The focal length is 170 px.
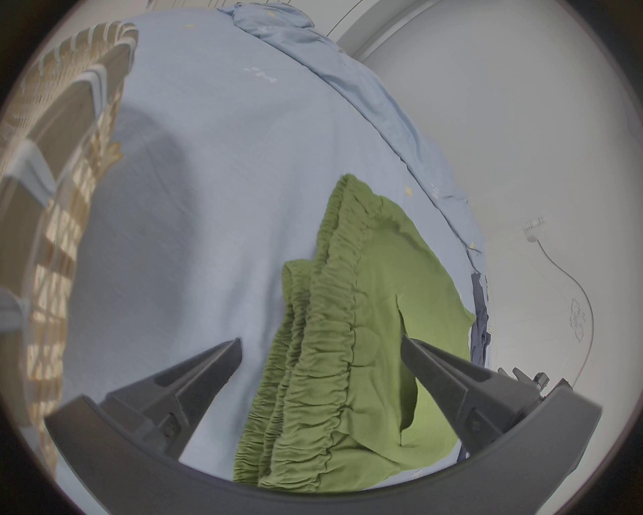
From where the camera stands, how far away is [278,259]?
0.114 m

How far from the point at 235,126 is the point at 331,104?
0.723ft

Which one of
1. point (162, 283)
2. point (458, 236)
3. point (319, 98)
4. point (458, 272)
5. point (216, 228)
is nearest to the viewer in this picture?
point (162, 283)

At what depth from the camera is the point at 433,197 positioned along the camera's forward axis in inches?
16.17

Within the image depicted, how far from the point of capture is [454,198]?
1.545 feet

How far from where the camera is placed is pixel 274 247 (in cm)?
11.4

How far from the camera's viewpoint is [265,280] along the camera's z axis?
0.344ft

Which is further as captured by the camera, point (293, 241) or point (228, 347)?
point (293, 241)

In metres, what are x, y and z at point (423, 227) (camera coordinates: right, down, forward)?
(0.199, -0.058, 0.306)

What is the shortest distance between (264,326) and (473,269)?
882mm

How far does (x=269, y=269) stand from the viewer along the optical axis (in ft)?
0.355

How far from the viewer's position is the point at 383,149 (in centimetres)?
31.3

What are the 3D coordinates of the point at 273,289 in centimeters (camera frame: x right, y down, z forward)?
(-3.0, 2.0, 10.6)

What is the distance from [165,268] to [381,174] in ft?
0.961

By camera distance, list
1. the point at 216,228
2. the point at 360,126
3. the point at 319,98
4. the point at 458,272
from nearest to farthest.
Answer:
the point at 216,228
the point at 319,98
the point at 360,126
the point at 458,272

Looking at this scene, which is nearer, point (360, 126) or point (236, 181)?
point (236, 181)

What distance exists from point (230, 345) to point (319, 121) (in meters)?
0.266

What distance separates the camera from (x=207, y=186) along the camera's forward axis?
0.316 feet

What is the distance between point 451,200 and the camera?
459 mm

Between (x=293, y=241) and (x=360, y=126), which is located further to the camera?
(x=360, y=126)

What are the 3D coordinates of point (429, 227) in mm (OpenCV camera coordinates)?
(232, -64, 333)

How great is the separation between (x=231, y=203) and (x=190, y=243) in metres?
0.037
